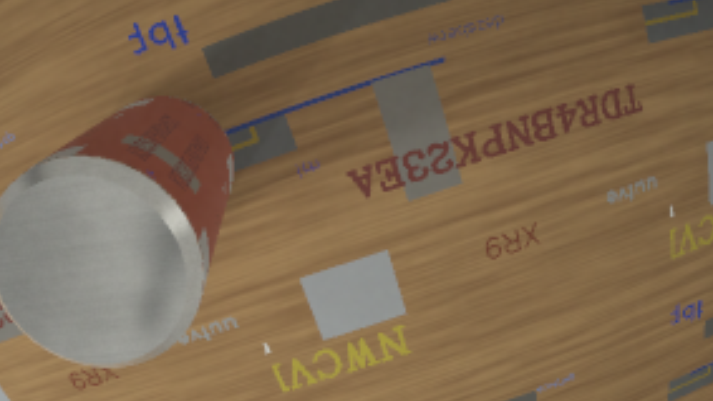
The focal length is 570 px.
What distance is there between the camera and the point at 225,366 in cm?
29.5

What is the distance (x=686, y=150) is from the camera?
0.29 metres

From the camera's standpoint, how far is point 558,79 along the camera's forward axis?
268 millimetres

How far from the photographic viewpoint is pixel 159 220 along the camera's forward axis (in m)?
0.14

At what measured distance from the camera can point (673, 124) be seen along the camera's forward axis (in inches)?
11.12

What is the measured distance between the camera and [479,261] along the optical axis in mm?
293

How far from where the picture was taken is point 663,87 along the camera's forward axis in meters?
0.28

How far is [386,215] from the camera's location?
279 mm

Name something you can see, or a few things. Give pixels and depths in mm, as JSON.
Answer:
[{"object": "can", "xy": [114, 233], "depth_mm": 140}]
